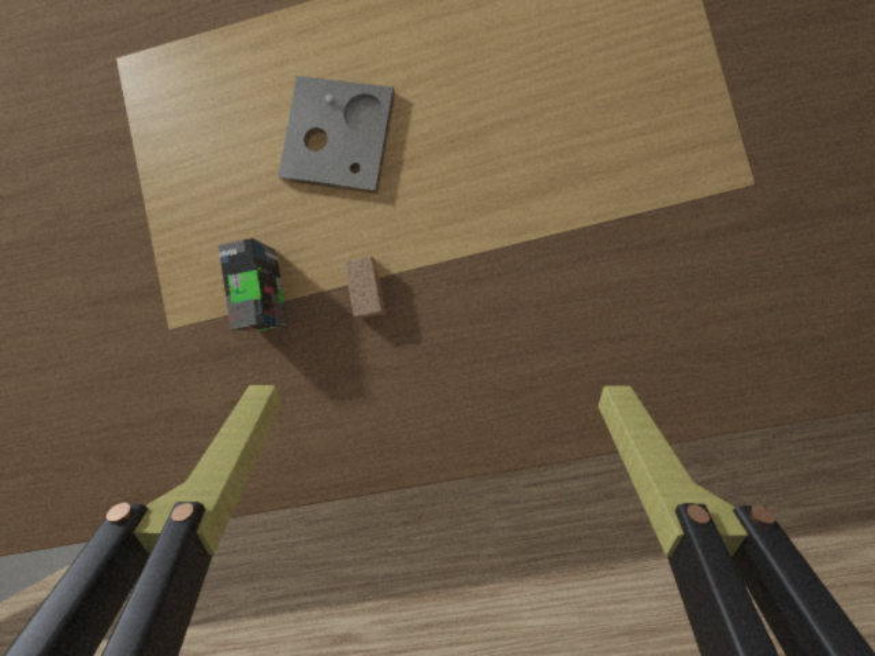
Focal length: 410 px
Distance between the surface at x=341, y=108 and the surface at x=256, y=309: 22.2 cm
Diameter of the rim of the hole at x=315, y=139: 2.5 cm
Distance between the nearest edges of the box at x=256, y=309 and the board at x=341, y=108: 7.3 cm
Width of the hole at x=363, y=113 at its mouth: 4.1 cm
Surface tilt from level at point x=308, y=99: 0 degrees
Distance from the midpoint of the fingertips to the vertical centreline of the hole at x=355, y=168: 22.3 cm
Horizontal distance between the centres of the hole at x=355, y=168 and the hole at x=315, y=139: 5.2 cm
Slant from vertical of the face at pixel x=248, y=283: 90 degrees
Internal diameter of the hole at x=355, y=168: 1.1 cm
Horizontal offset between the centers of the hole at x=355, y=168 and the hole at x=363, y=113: 5.7 cm
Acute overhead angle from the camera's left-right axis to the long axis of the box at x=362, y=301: 80 degrees
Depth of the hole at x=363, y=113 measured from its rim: 0.7 cm
